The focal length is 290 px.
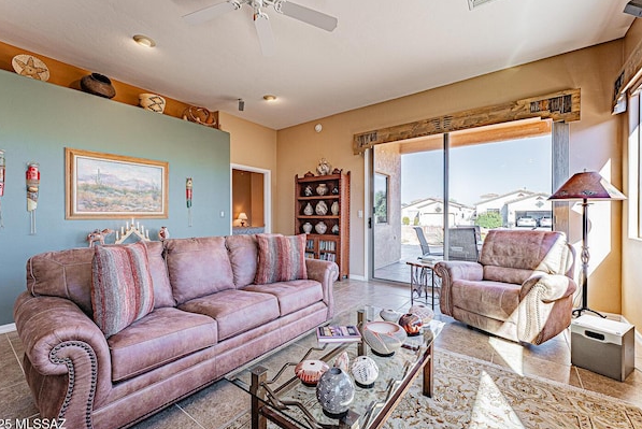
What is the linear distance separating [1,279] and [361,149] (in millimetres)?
4841

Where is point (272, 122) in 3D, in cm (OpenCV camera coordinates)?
(-99, -187, 576)

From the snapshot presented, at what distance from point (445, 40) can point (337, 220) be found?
317cm

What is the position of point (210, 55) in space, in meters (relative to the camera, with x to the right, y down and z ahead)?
(-1.30, -1.86, 3.33)

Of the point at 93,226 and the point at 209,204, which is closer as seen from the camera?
the point at 93,226

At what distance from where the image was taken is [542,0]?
2528 mm

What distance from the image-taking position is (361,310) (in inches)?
86.9

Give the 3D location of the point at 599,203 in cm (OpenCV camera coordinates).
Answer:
(304, -12, 320)

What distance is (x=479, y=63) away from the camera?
141 inches

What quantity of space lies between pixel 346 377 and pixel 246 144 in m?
5.19

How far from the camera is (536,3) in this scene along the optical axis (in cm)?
257

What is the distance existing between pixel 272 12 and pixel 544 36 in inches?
110

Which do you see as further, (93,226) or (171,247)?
(93,226)

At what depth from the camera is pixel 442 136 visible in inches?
173

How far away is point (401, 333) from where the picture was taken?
5.58ft

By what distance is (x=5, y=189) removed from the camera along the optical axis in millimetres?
2823

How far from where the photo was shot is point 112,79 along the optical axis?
152 inches

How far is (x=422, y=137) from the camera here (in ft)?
14.8

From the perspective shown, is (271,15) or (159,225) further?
(159,225)

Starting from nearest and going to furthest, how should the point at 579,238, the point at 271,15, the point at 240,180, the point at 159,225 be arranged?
the point at 271,15 < the point at 579,238 < the point at 159,225 < the point at 240,180

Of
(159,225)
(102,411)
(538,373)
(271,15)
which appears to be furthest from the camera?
(159,225)

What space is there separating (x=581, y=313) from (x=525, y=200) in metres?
1.43

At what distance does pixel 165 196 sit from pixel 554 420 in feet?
15.3
